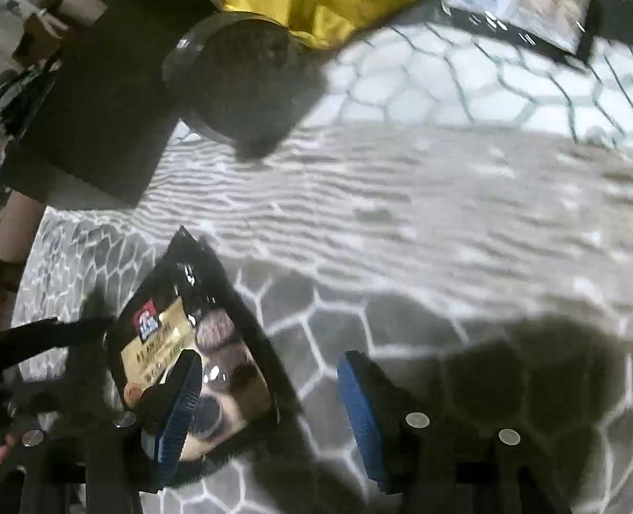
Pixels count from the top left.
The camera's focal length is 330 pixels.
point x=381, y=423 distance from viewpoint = 3.0 inches
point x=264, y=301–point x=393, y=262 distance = 2.6 inches
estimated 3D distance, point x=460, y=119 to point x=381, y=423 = 5.6 inches
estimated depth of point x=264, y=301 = 6.2 inches
